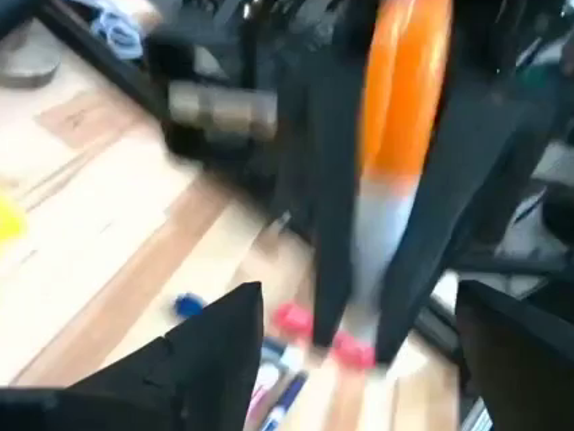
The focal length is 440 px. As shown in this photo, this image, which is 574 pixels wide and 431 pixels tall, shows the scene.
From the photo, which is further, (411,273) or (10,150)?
(10,150)

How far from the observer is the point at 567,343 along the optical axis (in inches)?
2.66

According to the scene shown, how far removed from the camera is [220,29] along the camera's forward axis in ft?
0.490

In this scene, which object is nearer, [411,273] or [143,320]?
[411,273]

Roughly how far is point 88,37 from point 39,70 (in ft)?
0.287

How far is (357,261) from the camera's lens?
0.101 metres

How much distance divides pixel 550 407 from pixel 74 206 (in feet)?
1.214

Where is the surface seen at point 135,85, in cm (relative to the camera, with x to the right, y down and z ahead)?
(-15.7, -13.6, 47.5)

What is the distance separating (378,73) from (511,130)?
47 millimetres

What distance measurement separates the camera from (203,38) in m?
0.146

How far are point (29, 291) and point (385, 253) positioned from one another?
0.289 metres

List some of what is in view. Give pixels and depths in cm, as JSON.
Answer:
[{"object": "orange marker", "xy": [403, 89], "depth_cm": 8.4}]

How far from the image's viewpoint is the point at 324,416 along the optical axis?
38.5 centimetres

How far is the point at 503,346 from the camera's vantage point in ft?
0.265

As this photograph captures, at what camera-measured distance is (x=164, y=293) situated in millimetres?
366

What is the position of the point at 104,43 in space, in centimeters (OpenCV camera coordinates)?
(-19.2, -18.2, 48.5)

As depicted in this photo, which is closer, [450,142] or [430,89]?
[430,89]

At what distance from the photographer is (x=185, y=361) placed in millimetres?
67
